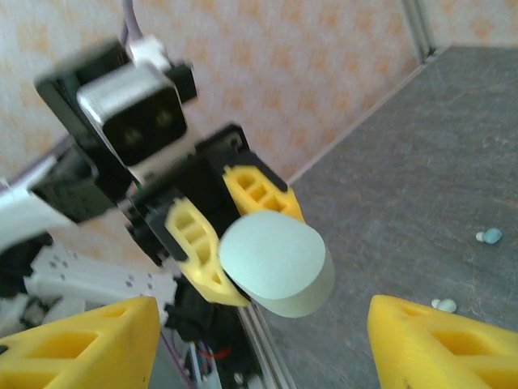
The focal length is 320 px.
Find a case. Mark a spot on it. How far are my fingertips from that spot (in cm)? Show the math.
Where the fingertips would meet: pixel (263, 311), depth: about 9.3 cm
Case: pixel (275, 261), depth: about 13.9 cm
Ahead = object depth - fingertip depth = 13.9 - 9.3 = 4.6 cm
Right of the fingertips: about 0.5 cm
Down from the fingertips: about -0.5 cm
Distance = sqrt(ahead^2 + right^2 + down^2) = sqrt(4.6^2 + 0.5^2 + (-0.5)^2) = 4.7 cm
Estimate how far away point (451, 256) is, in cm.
43.0
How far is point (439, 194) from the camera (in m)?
0.501
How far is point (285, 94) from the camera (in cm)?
75.1
